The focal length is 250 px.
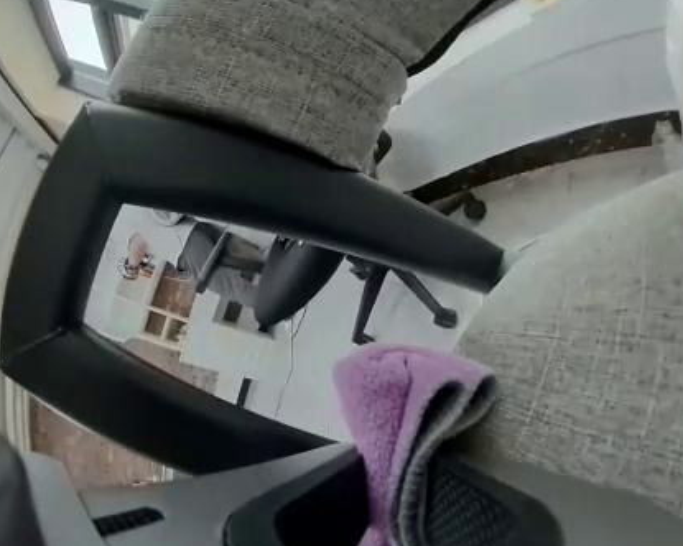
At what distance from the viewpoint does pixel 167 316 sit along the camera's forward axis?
8.118ft

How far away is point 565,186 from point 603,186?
10.8cm

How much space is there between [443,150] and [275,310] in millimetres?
728

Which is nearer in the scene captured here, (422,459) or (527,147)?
(422,459)

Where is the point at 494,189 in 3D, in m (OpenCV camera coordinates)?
(0.503, -0.306, 0.747)

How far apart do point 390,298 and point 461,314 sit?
0.36m

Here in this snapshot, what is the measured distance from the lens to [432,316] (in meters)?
0.74

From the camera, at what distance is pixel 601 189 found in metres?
0.41

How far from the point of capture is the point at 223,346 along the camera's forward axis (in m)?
2.16

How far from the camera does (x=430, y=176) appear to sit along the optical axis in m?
0.92

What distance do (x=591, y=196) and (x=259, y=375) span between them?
2.55 meters

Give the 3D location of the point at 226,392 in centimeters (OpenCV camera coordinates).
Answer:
(-126.6, 119.4, 239.4)

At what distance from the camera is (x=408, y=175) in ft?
3.19

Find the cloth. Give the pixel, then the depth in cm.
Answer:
(394, 434), 8.0 cm

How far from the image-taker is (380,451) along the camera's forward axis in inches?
3.12

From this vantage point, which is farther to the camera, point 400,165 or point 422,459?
point 400,165

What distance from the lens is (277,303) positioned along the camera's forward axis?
2.127ft

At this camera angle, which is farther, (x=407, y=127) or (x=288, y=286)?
(x=407, y=127)
